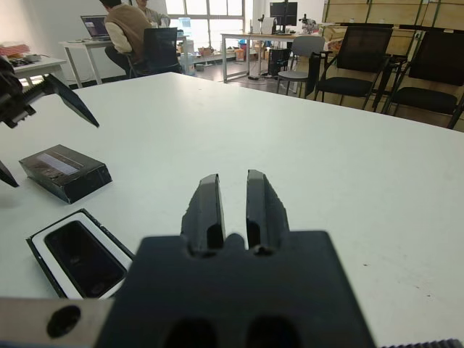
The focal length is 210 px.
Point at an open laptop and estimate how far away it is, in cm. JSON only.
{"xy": [93, 25], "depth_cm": 235.7}
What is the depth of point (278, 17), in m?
3.176
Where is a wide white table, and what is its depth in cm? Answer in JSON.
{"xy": [378, 167], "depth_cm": 30.5}
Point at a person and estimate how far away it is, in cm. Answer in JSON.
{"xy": [127, 25], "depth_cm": 184.7}
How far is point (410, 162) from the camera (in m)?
0.314
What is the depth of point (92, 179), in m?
0.254
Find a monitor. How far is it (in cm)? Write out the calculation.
Position in the image: (282, 11)
Endpoints: (270, 13), (296, 13)
Size in pixels = 296 − 270 = 26 px
True size ≈ 39.5 cm
Distance = focal length × true size ÷ size in pixels = 210 × 39.5 ÷ 26 = 319.0 cm
